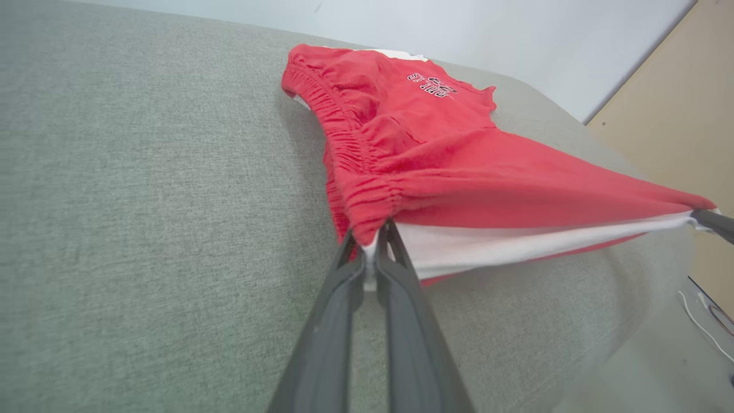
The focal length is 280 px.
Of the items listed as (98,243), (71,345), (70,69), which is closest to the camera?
(71,345)

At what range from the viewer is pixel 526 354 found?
6.89 inches

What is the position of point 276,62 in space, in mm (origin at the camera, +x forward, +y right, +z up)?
(267, -87, 133)

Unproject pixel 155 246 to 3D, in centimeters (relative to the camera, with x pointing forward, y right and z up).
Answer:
(13.1, -10.0, -2.2)

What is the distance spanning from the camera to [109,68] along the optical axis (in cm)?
19.3

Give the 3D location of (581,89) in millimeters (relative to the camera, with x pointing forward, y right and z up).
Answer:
(1021, 808, 414)

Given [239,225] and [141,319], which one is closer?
[141,319]

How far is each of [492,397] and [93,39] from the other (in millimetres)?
385

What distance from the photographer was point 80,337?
0.104 m

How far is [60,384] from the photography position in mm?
95

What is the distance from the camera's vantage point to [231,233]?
14.6 cm

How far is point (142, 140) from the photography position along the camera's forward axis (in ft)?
0.528

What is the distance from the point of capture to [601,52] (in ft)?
2.998

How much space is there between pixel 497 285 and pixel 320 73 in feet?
0.611

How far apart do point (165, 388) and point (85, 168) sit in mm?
118

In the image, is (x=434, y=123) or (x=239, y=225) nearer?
(x=239, y=225)

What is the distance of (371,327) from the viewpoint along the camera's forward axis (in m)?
0.144

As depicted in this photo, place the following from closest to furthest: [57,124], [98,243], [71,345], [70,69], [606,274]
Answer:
[71,345]
[98,243]
[57,124]
[70,69]
[606,274]

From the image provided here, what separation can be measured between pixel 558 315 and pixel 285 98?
0.267 m

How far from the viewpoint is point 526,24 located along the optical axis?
0.727m

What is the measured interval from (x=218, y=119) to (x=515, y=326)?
0.242 metres

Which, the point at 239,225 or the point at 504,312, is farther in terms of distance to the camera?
the point at 504,312

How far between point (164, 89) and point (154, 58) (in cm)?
4.9
